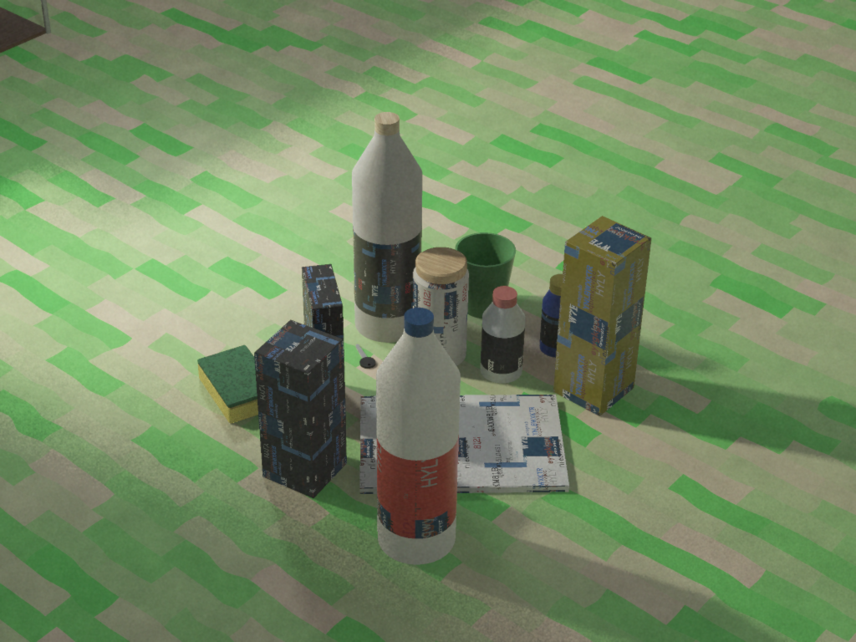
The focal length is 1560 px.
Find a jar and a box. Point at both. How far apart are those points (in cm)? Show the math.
Jar: at (444, 296), depth ≈ 192.8 cm
Box: at (601, 313), depth ≈ 185.0 cm
Offset in the image plane ≈ 18.6 cm
Depth offset = 192.8 - 185.0 = 7.8 cm
Distance = √(offset in the image plane² + depth offset²) = √(18.6² + 7.8²) = 20.2 cm
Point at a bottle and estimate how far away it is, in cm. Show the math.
Position in the image: (385, 231)
Edge pixels: (353, 227), (421, 227)
Size in pixels = 421 - 353 = 68 px
Actual size ≈ 8.6 cm
Depth = focal length · actual size / size in pixels = 1560 · 8.6 / 68 = 197.3 cm
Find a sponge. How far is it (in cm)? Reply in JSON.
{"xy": [231, 382], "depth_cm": 193.2}
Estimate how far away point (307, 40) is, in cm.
273.5
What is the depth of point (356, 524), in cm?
178.1
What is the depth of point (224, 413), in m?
1.92
